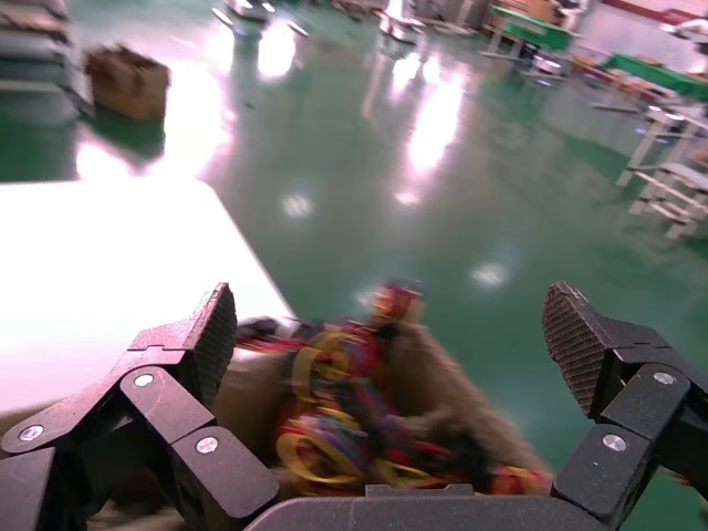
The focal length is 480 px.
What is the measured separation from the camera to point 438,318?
207.4 centimetres

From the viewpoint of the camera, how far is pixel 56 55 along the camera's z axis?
3.19 meters

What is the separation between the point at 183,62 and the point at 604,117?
5.01 metres

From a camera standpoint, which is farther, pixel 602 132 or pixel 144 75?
pixel 602 132

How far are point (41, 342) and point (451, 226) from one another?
236.8 centimetres

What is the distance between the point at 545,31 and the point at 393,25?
2.30 meters

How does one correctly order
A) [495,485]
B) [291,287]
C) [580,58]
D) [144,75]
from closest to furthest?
[495,485] → [291,287] → [144,75] → [580,58]

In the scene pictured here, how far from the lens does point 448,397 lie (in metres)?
0.41

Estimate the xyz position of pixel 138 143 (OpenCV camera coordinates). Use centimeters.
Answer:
(-116.6, -66.3, 261.8)

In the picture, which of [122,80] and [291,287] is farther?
[122,80]

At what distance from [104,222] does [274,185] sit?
1.80 meters

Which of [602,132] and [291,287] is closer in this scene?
[291,287]

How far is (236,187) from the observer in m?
2.52

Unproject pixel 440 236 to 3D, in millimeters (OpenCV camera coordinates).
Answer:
(476, -160, 2644)

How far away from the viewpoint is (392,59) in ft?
18.47

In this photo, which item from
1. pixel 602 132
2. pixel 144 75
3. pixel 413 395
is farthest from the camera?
pixel 602 132

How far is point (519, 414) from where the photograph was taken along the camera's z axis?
1741 millimetres

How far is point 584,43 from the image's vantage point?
275.61 inches

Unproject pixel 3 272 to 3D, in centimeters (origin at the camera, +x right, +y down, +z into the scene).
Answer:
(-51.8, 1.1, 71.0)

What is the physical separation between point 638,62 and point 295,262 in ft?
20.85

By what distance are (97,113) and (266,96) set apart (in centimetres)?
127.2

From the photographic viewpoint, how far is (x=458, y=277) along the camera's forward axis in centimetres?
236.7

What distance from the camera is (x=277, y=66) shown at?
4.34 meters
